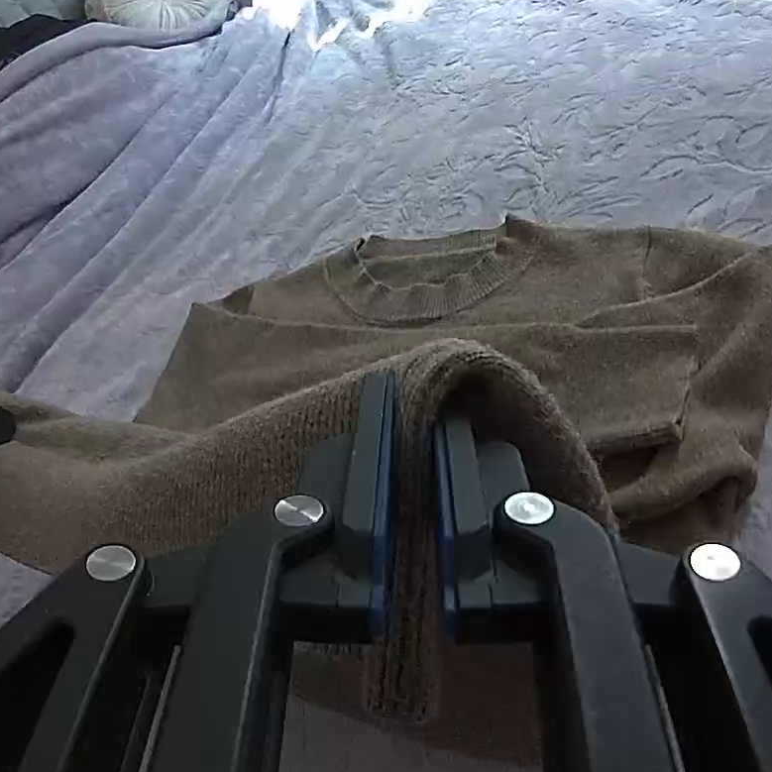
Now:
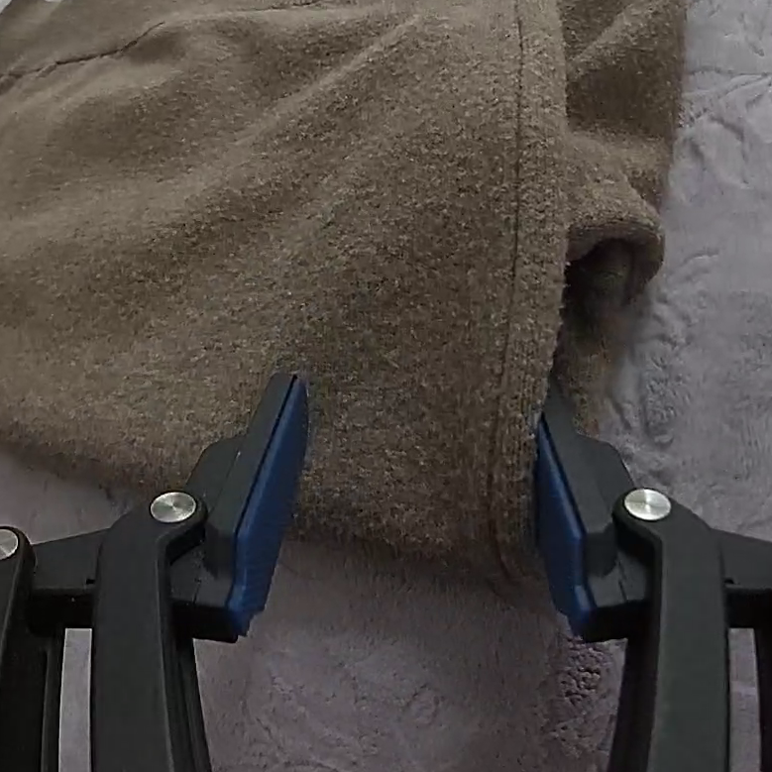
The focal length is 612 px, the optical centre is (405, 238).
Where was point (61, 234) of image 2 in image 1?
hidden
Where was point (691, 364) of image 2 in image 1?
[770, 538]
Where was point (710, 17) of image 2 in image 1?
out of view
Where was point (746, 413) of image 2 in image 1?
out of view
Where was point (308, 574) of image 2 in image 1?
hidden
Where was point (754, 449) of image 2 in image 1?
out of view
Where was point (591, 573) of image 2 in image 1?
on the gripper
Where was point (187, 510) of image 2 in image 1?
on the gripper
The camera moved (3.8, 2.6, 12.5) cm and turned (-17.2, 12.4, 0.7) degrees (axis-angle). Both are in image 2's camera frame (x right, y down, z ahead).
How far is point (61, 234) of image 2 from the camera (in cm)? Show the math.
Match in image 1: hidden, so can't triangulate
Depth ≈ 18.5 cm
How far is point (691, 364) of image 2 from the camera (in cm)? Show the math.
Match in image 1: (770, 538)
Lens distortion: too large to triangulate
Depth ≈ 12.0 cm
